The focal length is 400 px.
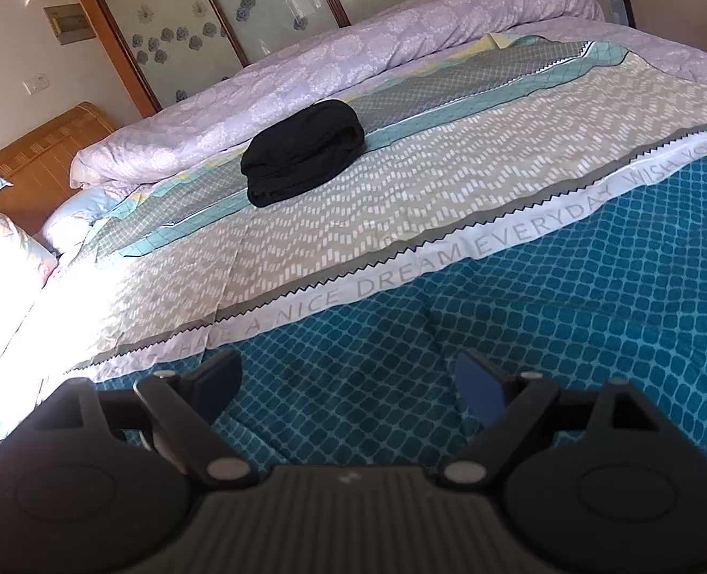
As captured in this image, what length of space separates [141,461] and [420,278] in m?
0.29

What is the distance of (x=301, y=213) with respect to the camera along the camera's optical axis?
515mm

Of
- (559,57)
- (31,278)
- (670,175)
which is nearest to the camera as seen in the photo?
(670,175)

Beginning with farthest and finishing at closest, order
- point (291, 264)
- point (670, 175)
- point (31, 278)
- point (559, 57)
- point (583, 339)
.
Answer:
point (31, 278), point (559, 57), point (291, 264), point (670, 175), point (583, 339)

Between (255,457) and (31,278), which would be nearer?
(255,457)

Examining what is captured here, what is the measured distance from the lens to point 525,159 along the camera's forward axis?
0.40 meters

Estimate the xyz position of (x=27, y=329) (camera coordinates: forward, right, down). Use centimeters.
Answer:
(70.0, -75.8, 11.4)

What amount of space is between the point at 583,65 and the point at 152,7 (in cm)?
217.9

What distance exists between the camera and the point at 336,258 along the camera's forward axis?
404mm

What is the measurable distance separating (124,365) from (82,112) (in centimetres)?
193.9

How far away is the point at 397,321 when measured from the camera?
0.30 metres

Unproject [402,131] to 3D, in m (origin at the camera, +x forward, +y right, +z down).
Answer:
(0.582, 0.075, -0.238)

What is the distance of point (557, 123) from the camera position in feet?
1.41

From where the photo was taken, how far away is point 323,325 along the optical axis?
33.4 centimetres

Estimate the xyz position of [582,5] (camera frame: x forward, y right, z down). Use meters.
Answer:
(0.713, 0.595, -0.712)

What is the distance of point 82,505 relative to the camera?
0.142 ft

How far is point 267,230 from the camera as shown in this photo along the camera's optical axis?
522 millimetres

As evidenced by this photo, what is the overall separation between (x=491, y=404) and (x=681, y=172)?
350mm

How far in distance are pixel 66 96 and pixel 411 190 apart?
6.717 feet

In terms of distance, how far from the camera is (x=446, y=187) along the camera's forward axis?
0.42m

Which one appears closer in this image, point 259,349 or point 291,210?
point 259,349

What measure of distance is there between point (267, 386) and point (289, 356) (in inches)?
1.28

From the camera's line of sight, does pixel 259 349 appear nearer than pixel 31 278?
Yes
